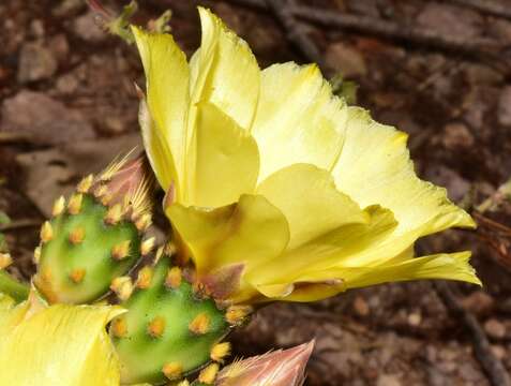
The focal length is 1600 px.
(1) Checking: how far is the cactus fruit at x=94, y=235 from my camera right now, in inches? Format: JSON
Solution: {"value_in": 12.1}
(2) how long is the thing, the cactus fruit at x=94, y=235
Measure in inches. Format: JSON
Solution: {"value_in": 1.3}
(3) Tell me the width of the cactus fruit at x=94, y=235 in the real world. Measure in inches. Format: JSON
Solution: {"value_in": 0.8}
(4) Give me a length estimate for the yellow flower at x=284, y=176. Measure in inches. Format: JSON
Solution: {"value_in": 3.1}
